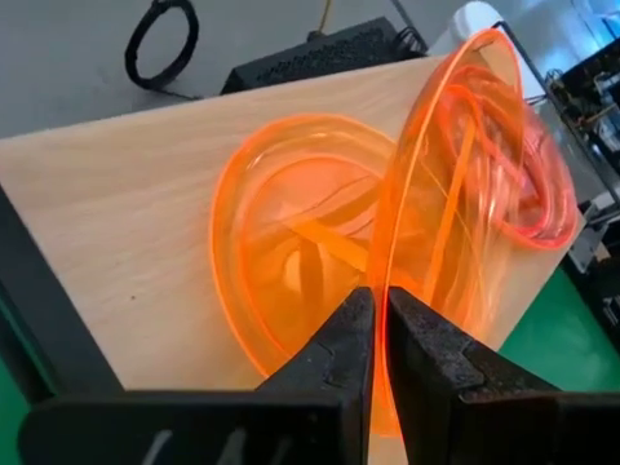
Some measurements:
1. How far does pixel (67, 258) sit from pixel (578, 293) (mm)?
That's roughly 665 millimetres.
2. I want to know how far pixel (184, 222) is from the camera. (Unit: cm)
Roughly 17.2 centimetres from the viewpoint.
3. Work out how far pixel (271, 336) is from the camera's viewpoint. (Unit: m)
0.171 metres, roughly.
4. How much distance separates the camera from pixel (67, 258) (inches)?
5.8 inches or so.
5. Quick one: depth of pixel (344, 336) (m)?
Close to 0.074 metres.
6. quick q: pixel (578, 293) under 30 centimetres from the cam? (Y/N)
N.
